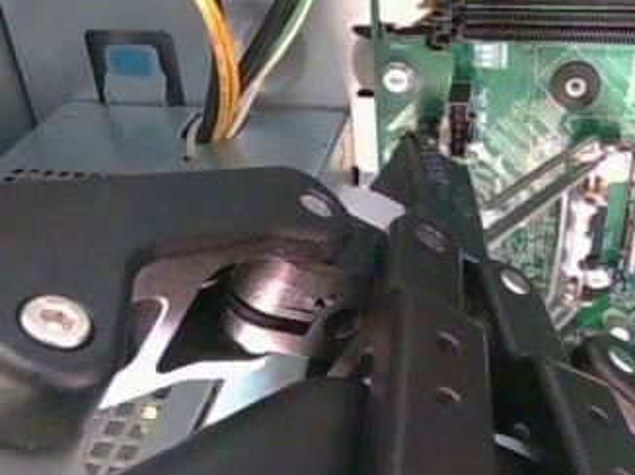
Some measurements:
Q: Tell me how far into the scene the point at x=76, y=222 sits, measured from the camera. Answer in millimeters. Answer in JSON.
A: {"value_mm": 89}
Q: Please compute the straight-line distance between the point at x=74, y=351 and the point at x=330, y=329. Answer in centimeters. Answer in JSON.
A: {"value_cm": 5.1}
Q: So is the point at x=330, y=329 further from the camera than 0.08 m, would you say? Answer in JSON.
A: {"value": true}
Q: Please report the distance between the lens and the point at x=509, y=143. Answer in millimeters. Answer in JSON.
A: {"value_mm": 196}
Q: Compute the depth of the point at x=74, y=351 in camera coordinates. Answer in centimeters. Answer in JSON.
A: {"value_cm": 7.3}
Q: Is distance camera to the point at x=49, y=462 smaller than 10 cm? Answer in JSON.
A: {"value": true}
